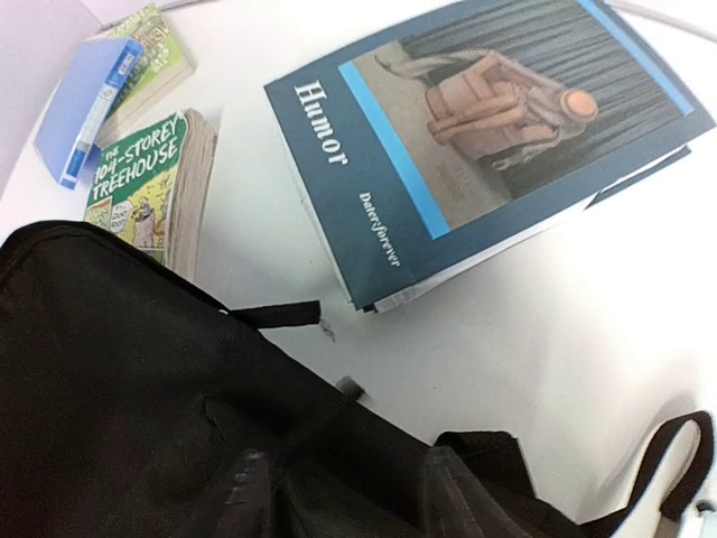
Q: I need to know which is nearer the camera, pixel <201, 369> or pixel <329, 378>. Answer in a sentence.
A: Pretty sure it's pixel <201, 369>.
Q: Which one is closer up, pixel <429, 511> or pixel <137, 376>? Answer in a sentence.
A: Pixel <429, 511> is nearer the lens.
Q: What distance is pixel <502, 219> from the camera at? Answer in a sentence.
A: It's about 7.6 inches away.
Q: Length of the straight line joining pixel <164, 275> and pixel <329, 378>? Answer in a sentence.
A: I get 4.4 inches.
